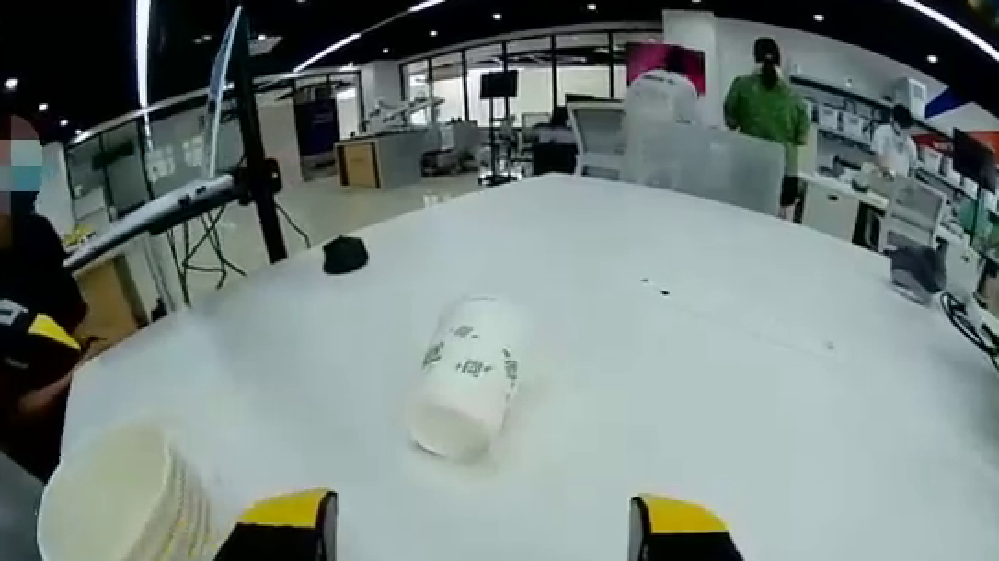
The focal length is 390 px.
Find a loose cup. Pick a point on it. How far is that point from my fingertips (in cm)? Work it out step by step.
Where the fingertips would meet: pixel (512, 468), depth ≈ 12.8 cm
Loose cup: pixel (466, 377), depth ≈ 20.7 cm
Forward = object depth - fingertip depth = 20.7 - 12.8 = 7.9 cm
Right of the fingertips ≈ -1.9 cm
Down from the fingertips ≈ -1.9 cm
Distance = sqrt(forward^2 + right^2 + down^2) = sqrt(7.9^2 + (-1.9)^2 + (-1.9)^2) = 8.3 cm
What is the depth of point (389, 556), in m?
0.16
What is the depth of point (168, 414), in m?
0.25
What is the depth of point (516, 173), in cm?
451.0
